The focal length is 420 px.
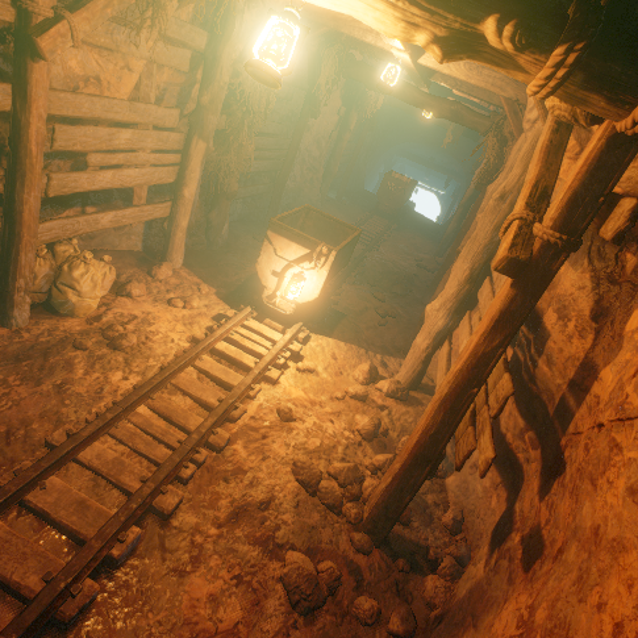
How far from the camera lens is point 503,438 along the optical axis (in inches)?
160

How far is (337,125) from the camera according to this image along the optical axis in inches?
483

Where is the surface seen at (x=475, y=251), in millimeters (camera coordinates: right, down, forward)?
(1940, -845, 5106)

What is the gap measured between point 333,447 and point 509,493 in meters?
1.72

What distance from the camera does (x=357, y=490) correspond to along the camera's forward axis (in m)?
4.06

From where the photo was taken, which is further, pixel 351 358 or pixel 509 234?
pixel 351 358

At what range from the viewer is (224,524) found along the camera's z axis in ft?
11.6

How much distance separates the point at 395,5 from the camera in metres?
2.08

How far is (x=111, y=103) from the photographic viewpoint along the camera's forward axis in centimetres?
436

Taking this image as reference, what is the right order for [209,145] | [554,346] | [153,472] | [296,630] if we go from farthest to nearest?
[209,145] > [153,472] > [554,346] > [296,630]

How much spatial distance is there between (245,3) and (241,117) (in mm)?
1673

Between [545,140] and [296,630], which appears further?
[296,630]

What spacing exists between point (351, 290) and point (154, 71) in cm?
491

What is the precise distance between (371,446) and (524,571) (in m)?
2.39

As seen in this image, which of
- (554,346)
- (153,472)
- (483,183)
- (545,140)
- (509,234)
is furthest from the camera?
(483,183)

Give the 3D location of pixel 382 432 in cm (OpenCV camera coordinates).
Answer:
(77, 135, 521)

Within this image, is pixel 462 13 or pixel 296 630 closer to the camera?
pixel 462 13

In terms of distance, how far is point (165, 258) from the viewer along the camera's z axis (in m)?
6.63

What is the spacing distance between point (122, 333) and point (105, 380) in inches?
27.2

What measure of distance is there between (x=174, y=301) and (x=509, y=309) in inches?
181

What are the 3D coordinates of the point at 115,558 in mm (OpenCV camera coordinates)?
(-1357, 1583, 2981)

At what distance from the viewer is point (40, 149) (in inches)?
146

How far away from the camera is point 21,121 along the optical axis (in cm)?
351
